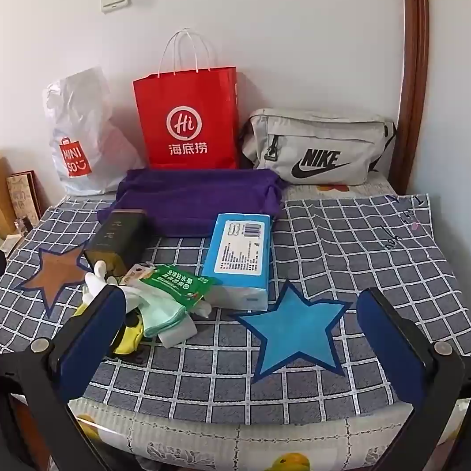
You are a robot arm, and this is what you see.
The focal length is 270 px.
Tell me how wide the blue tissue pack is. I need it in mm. 89 millimetres
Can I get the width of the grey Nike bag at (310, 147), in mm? 172 millimetres
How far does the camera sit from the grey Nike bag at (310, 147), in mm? 607 millimetres
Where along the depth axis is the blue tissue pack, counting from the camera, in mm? 399 millimetres
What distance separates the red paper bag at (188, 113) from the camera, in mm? 594 millimetres
